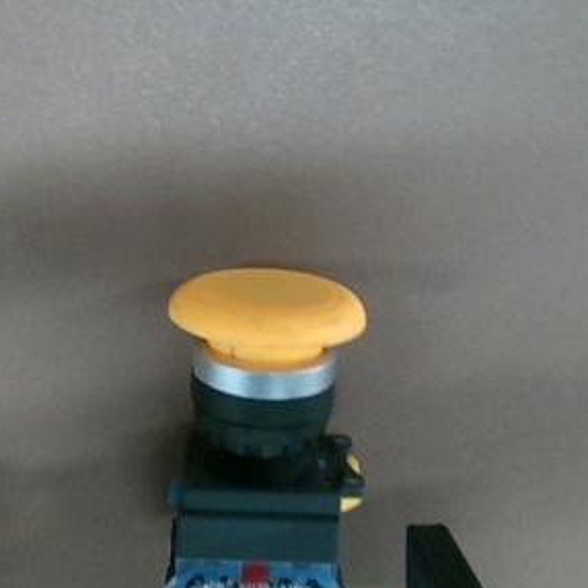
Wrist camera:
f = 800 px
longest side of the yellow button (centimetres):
4.0
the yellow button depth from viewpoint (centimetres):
15.7
